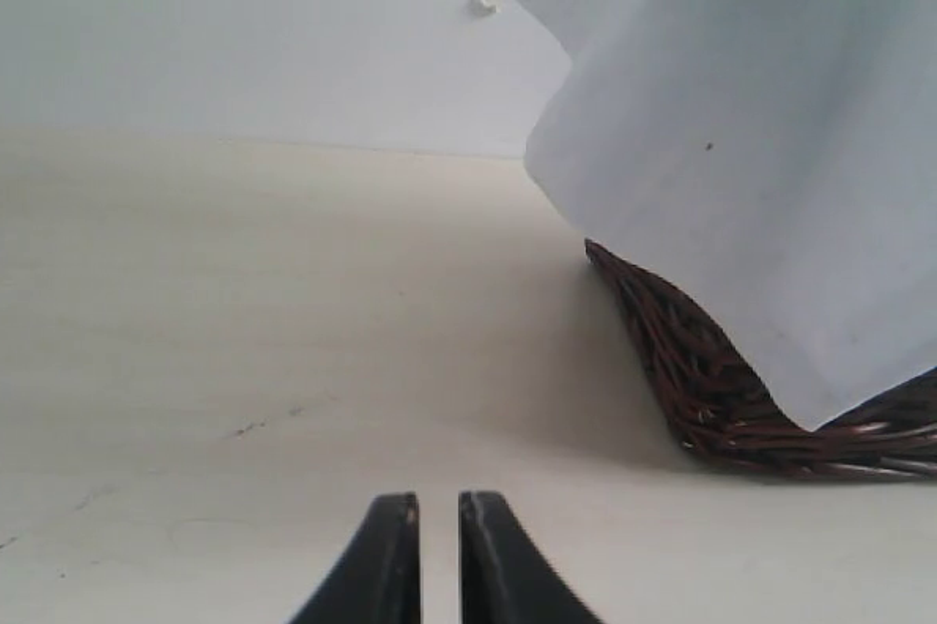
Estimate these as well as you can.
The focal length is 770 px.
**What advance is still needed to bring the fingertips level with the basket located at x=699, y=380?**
approx. 25.9 cm

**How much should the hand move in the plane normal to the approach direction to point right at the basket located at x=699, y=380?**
13.4 cm right / 8.3 cm down

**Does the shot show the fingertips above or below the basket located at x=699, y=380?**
below

